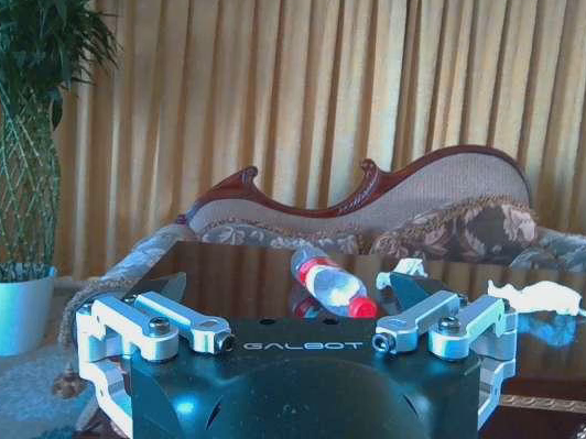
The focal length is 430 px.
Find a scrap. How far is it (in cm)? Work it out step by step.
Position in the image: (541, 297)
Edges: (538, 311), (541, 280)
Size in pixels = √((541 - 538)² + (311 - 280)²) = 31 px
True size ≈ 4.8 cm
Distance from the camera = focal length × true size / size in pixels = 430 × 4.8 / 31 = 66.6 cm
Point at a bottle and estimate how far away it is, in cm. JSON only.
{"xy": [331, 285], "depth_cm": 59.9}
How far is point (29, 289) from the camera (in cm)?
190.5
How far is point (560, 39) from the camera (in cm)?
256.7
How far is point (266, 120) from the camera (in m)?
2.594
